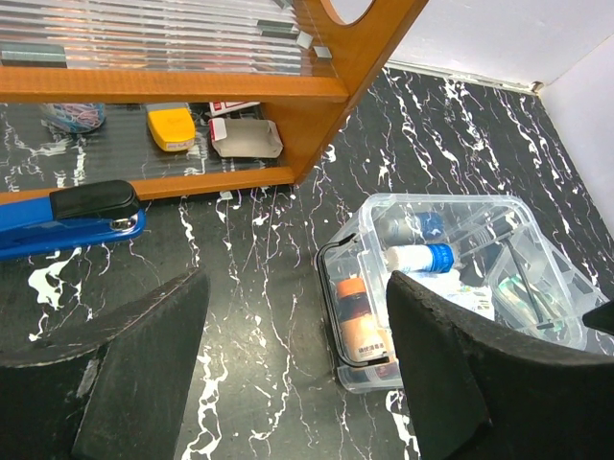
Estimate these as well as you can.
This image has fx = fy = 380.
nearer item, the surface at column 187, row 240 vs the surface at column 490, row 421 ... the surface at column 490, row 421
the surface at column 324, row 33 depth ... 33.3 cm
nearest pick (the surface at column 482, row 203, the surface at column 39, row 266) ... the surface at column 39, row 266
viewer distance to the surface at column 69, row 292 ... 32.1 cm
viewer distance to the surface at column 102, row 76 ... 23.8 cm
